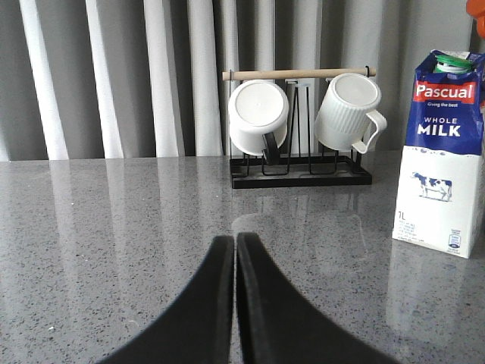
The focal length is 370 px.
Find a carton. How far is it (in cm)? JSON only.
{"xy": [440, 201], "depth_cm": 38.9}
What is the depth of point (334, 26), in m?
0.76
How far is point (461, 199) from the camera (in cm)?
37.7
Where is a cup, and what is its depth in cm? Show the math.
Position in the image: (347, 111)
Edge pixels: (340, 149), (368, 78)
Apparent size = sqrt((368 - 340)^2 + (149 - 78)^2) = 76 px
True size ≈ 11.6 cm
Distance from the camera = focal length * true size / apparent size = 370 * 11.6 / 76 = 56.5 cm
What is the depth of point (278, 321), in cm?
6.8
